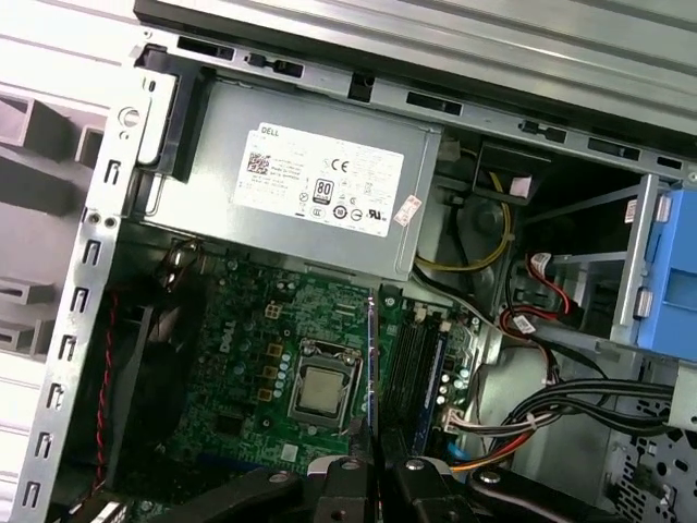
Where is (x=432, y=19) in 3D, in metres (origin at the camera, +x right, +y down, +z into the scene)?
(0.039, -0.114, 0.196)

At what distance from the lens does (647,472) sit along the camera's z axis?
0.336 metres

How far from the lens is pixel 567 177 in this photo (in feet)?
0.841

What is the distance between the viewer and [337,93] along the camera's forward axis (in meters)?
0.205

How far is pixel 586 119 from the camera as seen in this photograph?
0.662 ft

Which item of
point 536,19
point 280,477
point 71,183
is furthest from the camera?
point 71,183

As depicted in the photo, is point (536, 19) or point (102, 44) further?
point (102, 44)

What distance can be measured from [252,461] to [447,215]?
0.850 ft

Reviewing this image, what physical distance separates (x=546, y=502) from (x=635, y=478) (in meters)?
0.334

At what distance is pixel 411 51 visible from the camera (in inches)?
7.84

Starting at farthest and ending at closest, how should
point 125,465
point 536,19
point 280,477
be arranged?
point 125,465 > point 536,19 > point 280,477

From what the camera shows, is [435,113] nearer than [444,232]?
Yes

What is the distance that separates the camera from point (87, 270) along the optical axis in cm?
19.4

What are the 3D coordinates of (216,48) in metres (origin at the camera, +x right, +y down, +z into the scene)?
(-0.062, -0.104, 0.203)

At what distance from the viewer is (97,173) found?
0.196m

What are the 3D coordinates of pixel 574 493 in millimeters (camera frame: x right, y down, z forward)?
(201, 199, 377)

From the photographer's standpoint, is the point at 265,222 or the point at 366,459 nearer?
the point at 366,459

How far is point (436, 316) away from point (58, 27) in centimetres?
39.8

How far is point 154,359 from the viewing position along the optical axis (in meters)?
0.237

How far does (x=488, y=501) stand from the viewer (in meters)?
0.101

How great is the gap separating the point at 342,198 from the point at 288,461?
238mm

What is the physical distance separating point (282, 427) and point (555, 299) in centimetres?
25.0

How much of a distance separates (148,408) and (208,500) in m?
0.170
